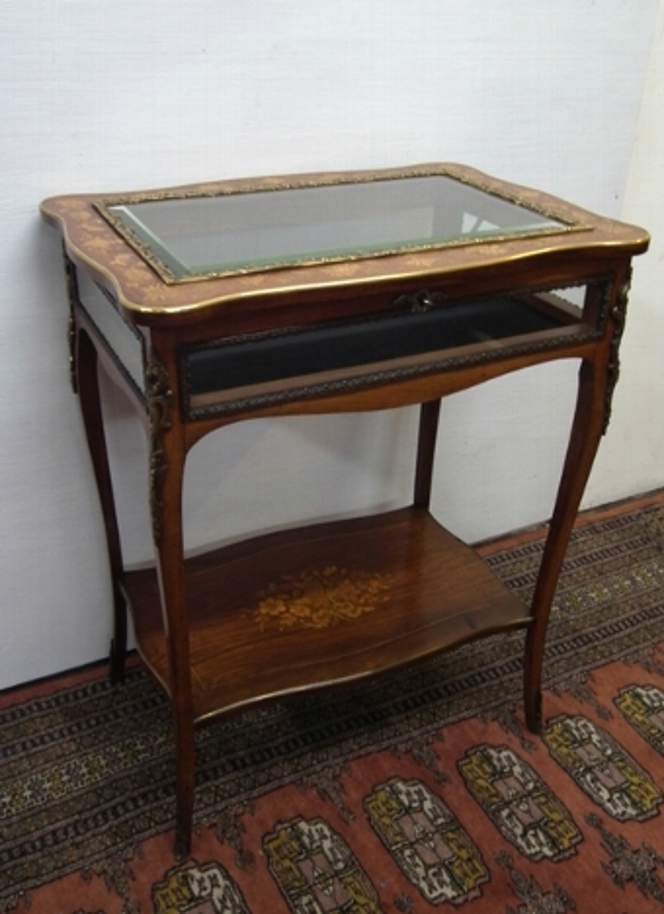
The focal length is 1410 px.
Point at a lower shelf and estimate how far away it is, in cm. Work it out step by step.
Location: (323, 606)
Edges: (139, 641), (495, 579)
Size in the image = sqrt((495 - 139)**2 + (641 - 579)**2) = 361 px
Real size ~ 43.7 cm
Distance from the camera = focal length * real size / size in the image = 1410 * 43.7 / 361 = 170.7 cm
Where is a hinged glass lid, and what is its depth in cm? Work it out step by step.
Location: (315, 223)
Edges: (120, 231), (581, 227)
Size in the image = sqrt((581 - 120)**2 + (231 - 227)**2) = 461 px
Real size ~ 48.4 cm
Distance from the camera = focal length * real size / size in the image = 1410 * 48.4 / 461 = 148.0 cm
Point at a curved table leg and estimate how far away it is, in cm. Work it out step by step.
Location: (563, 528)
Edges: (528, 723), (598, 360)
Size in the image = sqrt((598 - 528)**2 + (723 - 360)**2) = 370 px
Real size ~ 41.8 cm
Distance from the camera = focal length * real size / size in the image = 1410 * 41.8 / 370 = 159.3 cm
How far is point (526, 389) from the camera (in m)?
2.00
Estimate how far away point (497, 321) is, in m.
1.49
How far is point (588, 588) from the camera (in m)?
2.05
